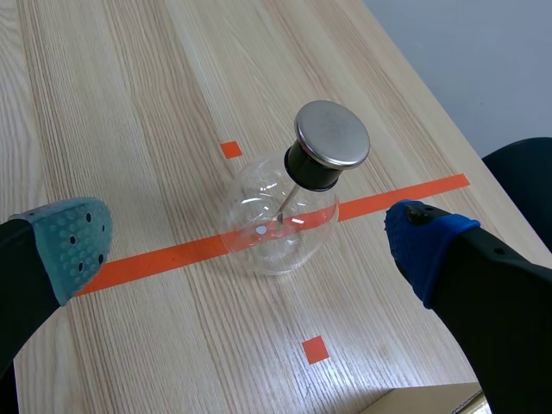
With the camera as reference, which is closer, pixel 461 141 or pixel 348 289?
pixel 348 289

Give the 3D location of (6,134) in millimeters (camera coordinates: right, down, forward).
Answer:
(-250, -65, 303)

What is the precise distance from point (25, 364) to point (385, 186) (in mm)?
377

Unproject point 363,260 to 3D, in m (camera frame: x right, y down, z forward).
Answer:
(0.085, 0.057, 0.350)

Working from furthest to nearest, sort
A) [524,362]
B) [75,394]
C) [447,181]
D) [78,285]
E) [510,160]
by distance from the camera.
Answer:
[510,160] > [447,181] > [75,394] > [78,285] > [524,362]

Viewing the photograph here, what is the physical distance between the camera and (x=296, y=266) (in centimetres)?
32.3

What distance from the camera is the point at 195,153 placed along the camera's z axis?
354 millimetres

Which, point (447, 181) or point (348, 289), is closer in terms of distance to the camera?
point (348, 289)

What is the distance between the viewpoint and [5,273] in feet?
0.242

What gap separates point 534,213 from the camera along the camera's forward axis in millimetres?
484

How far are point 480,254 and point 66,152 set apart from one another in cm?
34.6

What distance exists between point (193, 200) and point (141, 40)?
23.5 cm

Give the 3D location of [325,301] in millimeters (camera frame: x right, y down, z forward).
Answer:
(41, 90, 315)

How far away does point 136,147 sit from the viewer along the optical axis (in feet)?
1.104

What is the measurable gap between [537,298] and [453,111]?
109.3 centimetres

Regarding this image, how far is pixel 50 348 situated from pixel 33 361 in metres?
0.012

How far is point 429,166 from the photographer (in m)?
0.455

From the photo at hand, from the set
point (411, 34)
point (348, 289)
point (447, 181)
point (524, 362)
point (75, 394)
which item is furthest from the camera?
point (411, 34)

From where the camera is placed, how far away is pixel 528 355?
63 mm

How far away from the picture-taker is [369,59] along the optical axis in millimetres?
545

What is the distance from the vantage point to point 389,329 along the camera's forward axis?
0.320 meters

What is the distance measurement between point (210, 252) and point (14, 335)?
22.9 centimetres

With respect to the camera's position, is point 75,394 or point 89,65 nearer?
point 75,394
